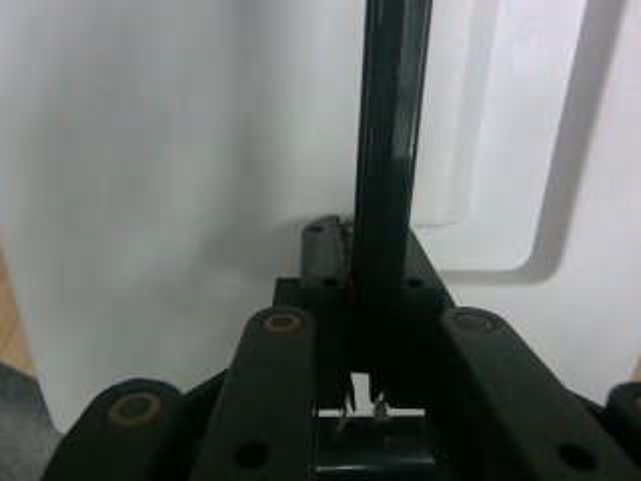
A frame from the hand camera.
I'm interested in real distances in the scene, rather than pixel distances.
For the log: distance between the spot at column 621, row 109 and the spot at column 173, row 181?
4.4 in

Check whether the distance from the camera to the spot at column 151, row 57 is below 8 in.
Yes

For this image, determine the depth of the spot at column 621, row 109.
4.4 in

i need the depth for the spot at column 275, row 181
3.9 in

Could you check if the spot at column 173, row 181 is closer to the camera than 1.8 in?
No

distance from camera to the spot at column 613, row 101?
4.3 in

The spot at column 195, row 187 is less than 1.8 in from camera, true?
No

How far is the spot at column 151, row 57 located from the spot at column 89, row 177?
1.2 in

